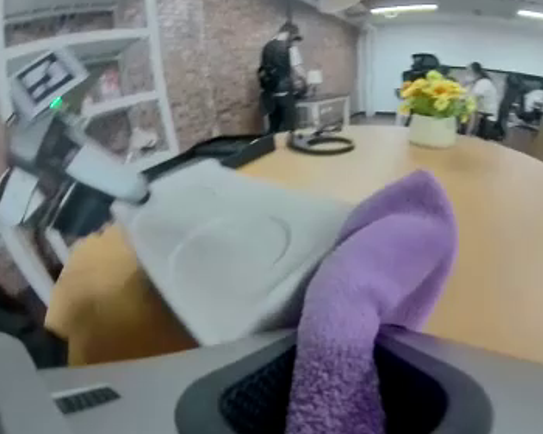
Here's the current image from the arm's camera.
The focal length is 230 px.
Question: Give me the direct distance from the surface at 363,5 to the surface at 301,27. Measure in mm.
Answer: approximately 1738 mm

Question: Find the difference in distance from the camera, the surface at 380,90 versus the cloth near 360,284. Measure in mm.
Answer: approximately 4603 mm

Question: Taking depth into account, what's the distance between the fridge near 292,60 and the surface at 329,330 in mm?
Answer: I can't see the fridge here.

